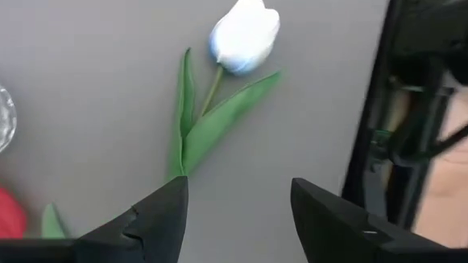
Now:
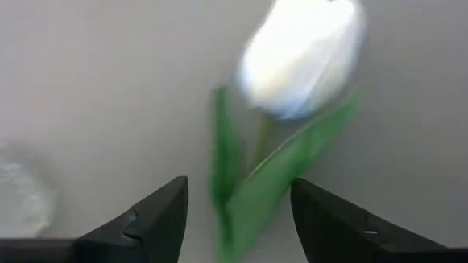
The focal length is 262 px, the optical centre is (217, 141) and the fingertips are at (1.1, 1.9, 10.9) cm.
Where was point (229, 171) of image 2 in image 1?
[187, 110]
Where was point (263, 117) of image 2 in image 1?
[222, 68]
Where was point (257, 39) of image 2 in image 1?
[224, 21]
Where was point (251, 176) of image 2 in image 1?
[208, 114]
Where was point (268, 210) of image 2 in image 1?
[214, 140]
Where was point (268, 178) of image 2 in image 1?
[221, 117]
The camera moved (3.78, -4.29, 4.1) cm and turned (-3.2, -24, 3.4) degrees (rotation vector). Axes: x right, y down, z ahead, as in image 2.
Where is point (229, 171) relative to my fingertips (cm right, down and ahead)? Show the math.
Match in image 1: (187, 110)
Lens distortion: small
Corrected for the turn = (187, 110) rotated by (3.2, 24, -3.4) degrees = (297, 92)
Shift in y = 92 − 171 = -79 px
Pixels from centre = 92 − 141 = -49 px
Depth = (focal length × move down − pixels from centre × move ahead) / shift = (262 × (-4.29) − (-49) × 4.1) / (-79) = (-1123.98 − (-200.9)) / (-79) = -923.08 / (-79) = 11.7 cm
Right of the camera = (x − centre x) × depth / focal length = (229 − 217) × 11.7 / 262 = 0.5 cm
Down from the camera = (y − centre y) × depth / focal length = (171 − 141) × 11.7 / 262 = 1.3 cm
Offset = (right, down, depth) − fingertips = (0.5, 1.3, 11.7) − (1.1, 1.9, 10.9) = (-0.6, -0.6, 0.8) cm
Between the fingers? maybe
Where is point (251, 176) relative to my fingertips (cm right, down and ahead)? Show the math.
Match in image 1: (208, 114)
Lens distortion: small
Corrected for the turn = (208, 114) rotated by (3.2, 24, -3.4) degrees = (321, 93)
Shift in y = 93 − 176 = -83 px
Pixels from centre = 93 − 141 = -48 px
Depth = (focal length × move down − pixels from centre × move ahead) / shift = (262 × (-4.29) − (-48) × 4.1) / (-83) = (-1123.98 − (-196.8)) / (-83) = -927.18 / (-83) = 11.2 cm
Right of the camera = (x − centre x) × depth / focal length = (251 − 217) × 11.2 / 262 = 1.5 cm
Down from the camera = (y − centre y) × depth / focal length = (176 − 141) × 11.2 / 262 = 1.5 cm
Offset = (right, down, depth) − fingertips = (1.5, 1.5, 11.2) − (1.1, 1.9, 10.9) = (0.4, -0.4, 0.3) cm
Between the fingers? yes
